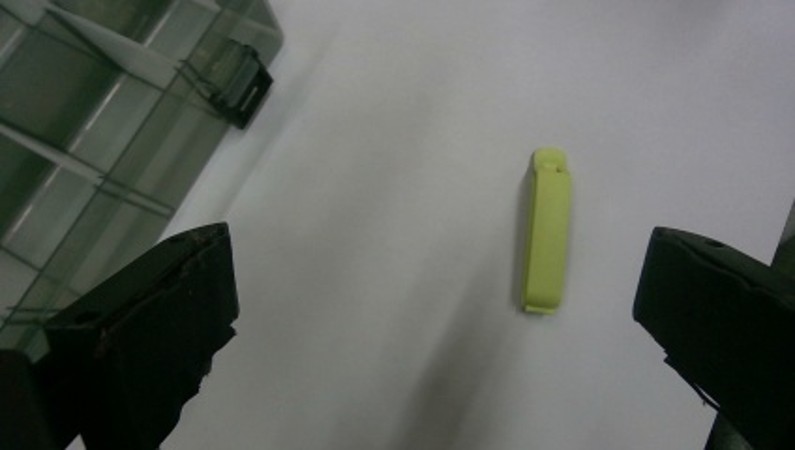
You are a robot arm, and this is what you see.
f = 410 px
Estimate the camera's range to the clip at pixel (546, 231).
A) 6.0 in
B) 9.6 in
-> A
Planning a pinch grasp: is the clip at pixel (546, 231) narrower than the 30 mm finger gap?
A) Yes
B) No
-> A
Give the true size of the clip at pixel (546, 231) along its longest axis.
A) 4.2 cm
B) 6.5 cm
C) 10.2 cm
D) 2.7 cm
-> B
